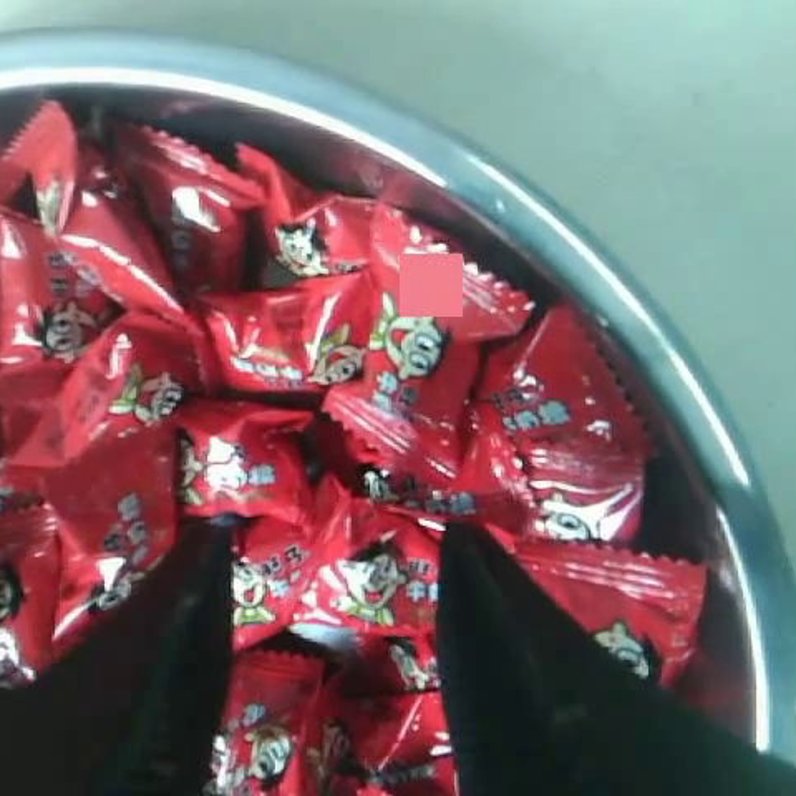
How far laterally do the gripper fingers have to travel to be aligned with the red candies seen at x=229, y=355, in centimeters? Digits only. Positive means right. -2.0
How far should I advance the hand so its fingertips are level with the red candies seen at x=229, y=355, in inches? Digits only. 1.8
